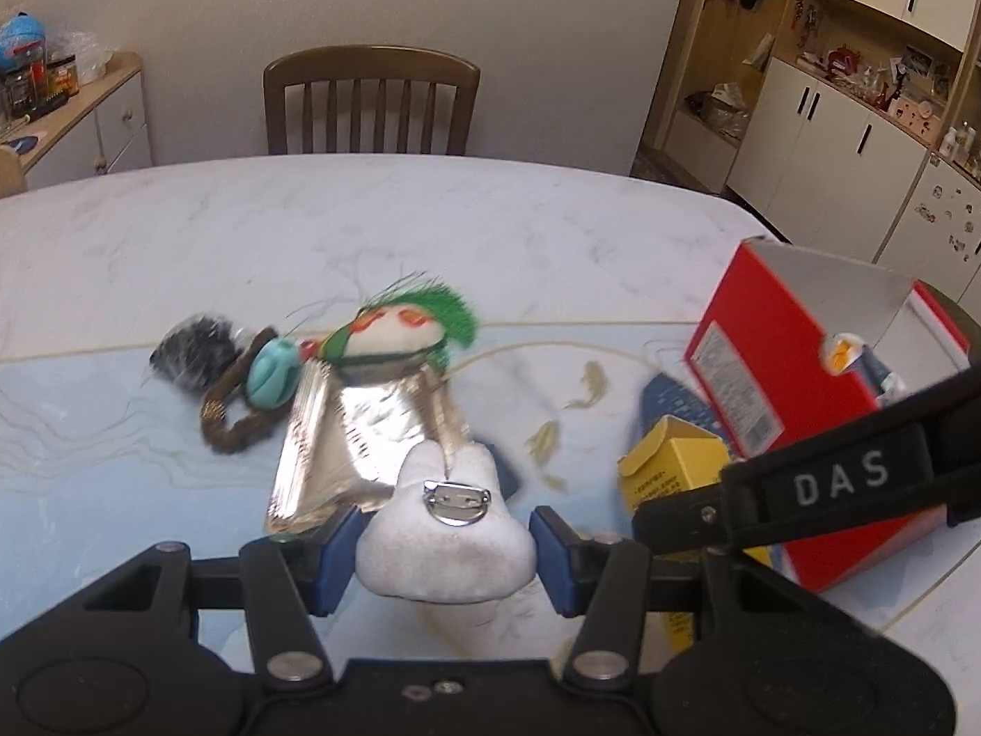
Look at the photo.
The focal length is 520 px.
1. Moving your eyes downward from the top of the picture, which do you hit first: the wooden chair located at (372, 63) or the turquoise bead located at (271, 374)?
The wooden chair
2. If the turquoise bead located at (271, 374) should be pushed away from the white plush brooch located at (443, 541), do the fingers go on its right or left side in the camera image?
Right
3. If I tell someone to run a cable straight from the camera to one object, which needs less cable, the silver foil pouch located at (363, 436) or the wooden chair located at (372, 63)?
The silver foil pouch
